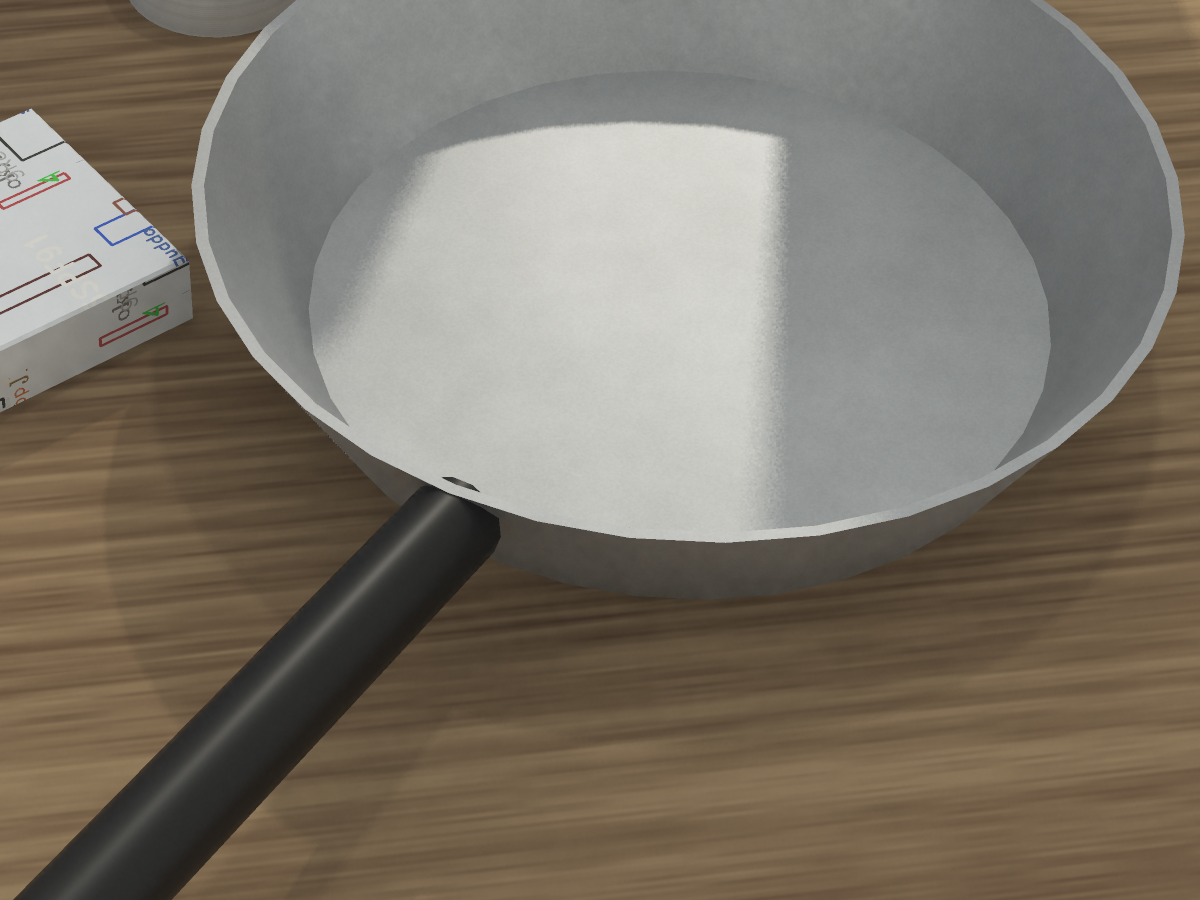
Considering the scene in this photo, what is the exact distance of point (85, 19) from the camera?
0.946 m

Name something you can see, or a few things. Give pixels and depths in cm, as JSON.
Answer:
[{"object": "pan", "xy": [645, 313], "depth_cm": 86.5}]

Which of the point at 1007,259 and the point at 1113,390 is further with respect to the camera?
the point at 1007,259

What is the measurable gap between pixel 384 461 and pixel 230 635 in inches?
2.30

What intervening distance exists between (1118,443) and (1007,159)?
0.306 feet

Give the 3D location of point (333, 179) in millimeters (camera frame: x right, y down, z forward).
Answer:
(-68, -69, 887)

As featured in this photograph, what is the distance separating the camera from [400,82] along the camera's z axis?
2.967 ft

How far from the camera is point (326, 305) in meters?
0.863

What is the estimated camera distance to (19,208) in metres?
0.859

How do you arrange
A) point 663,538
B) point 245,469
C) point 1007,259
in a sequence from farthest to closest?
point 1007,259
point 245,469
point 663,538

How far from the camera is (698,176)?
902 millimetres

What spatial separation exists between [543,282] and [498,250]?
0.65 inches

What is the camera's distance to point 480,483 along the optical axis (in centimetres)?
82.1

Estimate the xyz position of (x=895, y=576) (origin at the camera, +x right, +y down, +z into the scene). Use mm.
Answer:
(69, 30, 810)

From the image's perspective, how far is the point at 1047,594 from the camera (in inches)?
31.79

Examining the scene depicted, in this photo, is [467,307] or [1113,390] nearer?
[1113,390]

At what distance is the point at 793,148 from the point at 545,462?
134mm

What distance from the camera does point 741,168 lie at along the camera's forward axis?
90.5 centimetres
